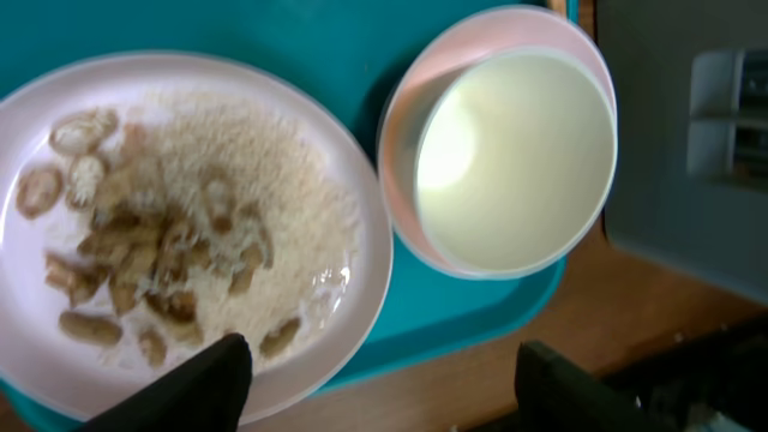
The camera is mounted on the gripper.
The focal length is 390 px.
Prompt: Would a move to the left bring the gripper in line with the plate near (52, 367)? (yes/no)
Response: yes

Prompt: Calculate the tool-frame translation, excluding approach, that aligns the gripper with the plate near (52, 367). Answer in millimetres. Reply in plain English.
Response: The sideways and vertical offset from the gripper's axis to the plate near (52, 367) is 158 mm left and 74 mm down.

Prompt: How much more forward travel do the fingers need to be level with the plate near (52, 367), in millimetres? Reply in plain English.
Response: Depth-wise, along the approach, the plate near (52, 367) lies in front of the fingers by 63 mm.

